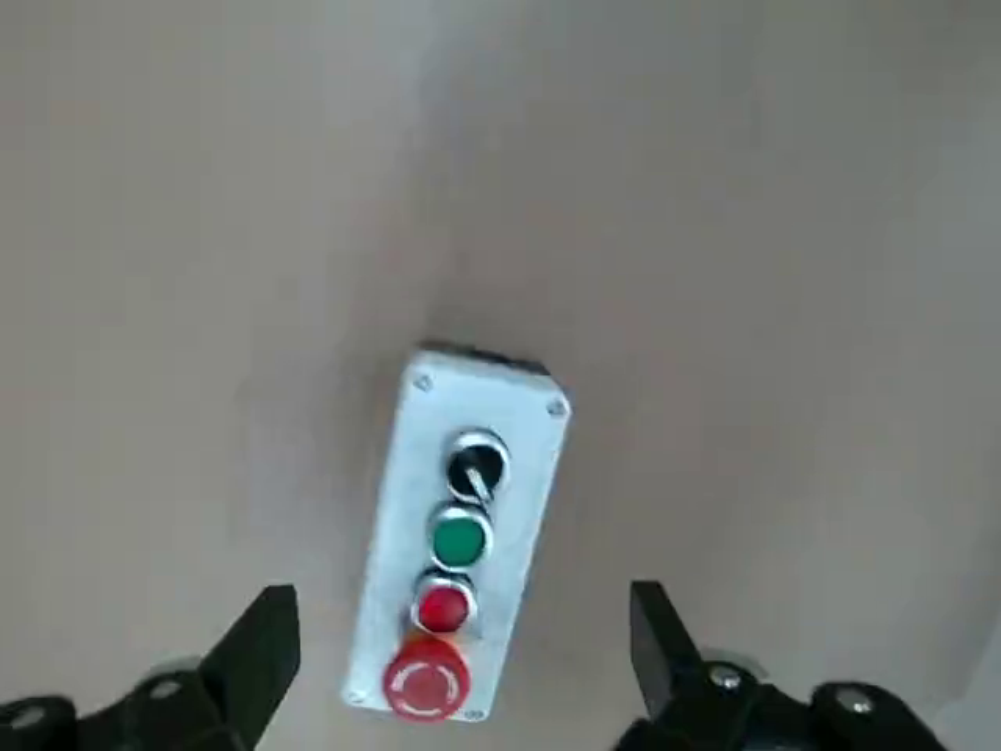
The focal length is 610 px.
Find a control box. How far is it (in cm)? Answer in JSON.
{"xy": [480, 418], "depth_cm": 25.2}
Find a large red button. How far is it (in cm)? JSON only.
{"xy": [426, 681], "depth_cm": 25.7}
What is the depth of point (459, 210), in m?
0.296
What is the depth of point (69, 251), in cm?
28.6
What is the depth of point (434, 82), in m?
0.281
